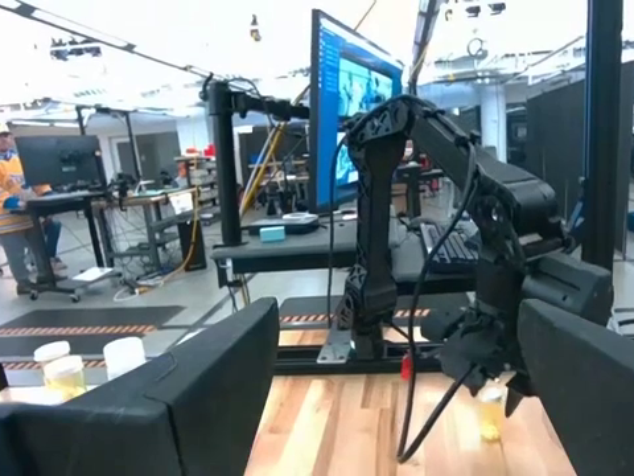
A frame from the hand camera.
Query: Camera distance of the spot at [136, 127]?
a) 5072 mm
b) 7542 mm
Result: a
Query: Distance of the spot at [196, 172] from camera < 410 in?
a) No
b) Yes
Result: b
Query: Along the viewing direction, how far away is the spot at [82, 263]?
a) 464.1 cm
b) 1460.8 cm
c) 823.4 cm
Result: a
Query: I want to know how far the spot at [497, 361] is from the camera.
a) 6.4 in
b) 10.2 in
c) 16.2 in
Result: c
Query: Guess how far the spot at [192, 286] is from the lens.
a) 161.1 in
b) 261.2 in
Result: a
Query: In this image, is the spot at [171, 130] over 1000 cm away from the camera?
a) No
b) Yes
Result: a
